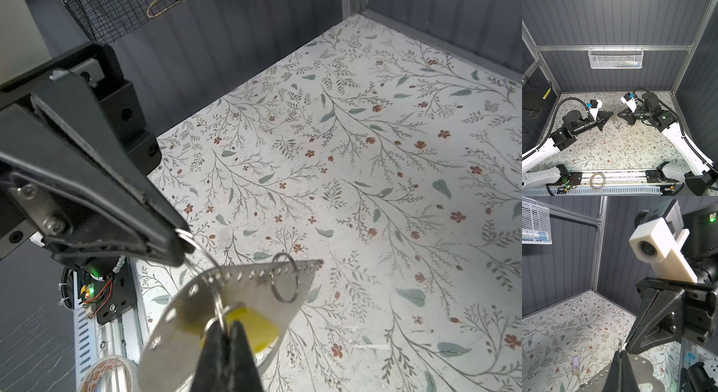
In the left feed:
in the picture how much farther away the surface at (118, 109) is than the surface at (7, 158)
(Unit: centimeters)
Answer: 5.6
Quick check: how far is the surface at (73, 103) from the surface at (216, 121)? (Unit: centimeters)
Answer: 60.2
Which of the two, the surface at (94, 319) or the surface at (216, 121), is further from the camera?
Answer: surface at (216, 121)
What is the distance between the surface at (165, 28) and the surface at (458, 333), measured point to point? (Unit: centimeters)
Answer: 69.8
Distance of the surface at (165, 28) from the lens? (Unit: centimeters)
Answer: 62.5
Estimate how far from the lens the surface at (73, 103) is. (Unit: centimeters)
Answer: 10.5
